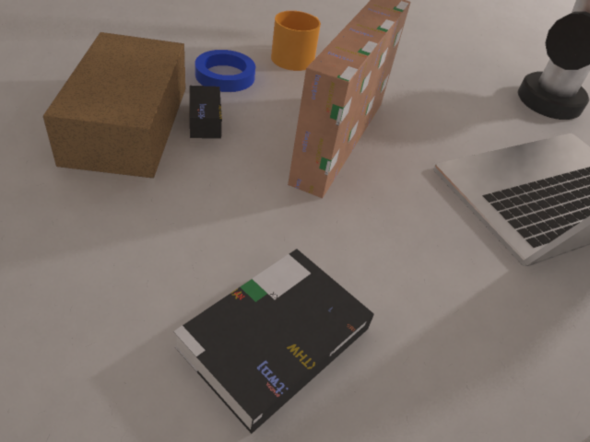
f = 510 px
- Between the mug located at (x=293, y=42) and the box located at (x=118, y=106), which is further from where the shot was taken?
- The mug.
- Looking at this photo, is the spot at pixel (x=168, y=130) or the spot at pixel (x=254, y=18) farther from where the picture was taken?
- The spot at pixel (x=254, y=18).
- Estimate the extra distance from the camera to the spot at pixel (x=100, y=71) compared with the spot at pixel (x=280, y=378). I need it in inches.
- 9.5 inches.
- whether the spot at pixel (x=229, y=51) is farther from the viewer than the spot at pixel (x=244, y=317)
- Yes.
- distance camera the spot at pixel (x=76, y=40)
I need it in inches.
- 37.7 inches.
- Roughly how far is the box located at (x=118, y=106) from the mug located at (x=293, y=42) in the actual scene (inches)?
- 15.4 inches.
